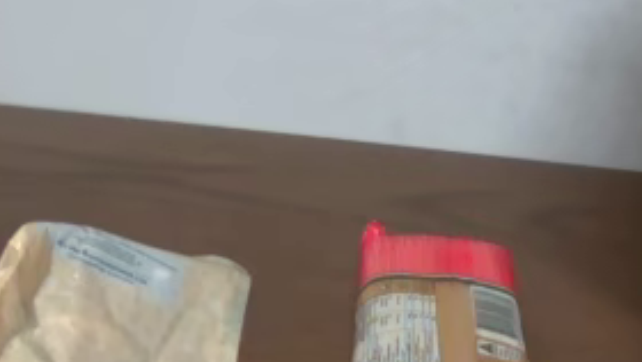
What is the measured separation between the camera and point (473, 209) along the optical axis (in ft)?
1.74

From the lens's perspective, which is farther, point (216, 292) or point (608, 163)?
point (608, 163)

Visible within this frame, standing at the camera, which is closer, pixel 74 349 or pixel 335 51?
pixel 74 349

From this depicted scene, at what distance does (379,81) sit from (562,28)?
0.15m

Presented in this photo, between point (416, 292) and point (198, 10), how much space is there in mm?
342

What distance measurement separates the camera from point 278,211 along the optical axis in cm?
52.0

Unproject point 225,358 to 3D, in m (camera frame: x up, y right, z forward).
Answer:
(-0.090, -0.048, 0.372)

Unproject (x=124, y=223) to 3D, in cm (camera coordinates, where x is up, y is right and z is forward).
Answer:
(-2.9, -12.9, 50.2)

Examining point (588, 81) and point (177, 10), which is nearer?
point (588, 81)

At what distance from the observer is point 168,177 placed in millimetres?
565

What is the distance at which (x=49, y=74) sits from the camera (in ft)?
2.20

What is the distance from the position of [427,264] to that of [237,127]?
29.8 cm

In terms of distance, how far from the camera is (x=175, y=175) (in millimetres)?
569

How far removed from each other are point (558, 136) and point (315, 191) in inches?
8.13

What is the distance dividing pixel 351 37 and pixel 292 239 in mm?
194

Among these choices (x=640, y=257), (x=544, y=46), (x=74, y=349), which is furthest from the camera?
(x=544, y=46)

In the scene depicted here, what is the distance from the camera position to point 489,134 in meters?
0.61

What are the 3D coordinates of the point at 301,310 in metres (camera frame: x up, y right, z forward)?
(-0.073, -0.011, 0.416)

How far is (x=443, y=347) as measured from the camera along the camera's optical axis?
0.34 metres

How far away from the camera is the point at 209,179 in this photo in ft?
1.85

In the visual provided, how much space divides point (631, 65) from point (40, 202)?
1.452ft

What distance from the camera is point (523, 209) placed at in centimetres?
53.2

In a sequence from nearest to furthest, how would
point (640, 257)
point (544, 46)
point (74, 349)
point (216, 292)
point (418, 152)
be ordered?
point (74, 349)
point (216, 292)
point (640, 257)
point (544, 46)
point (418, 152)
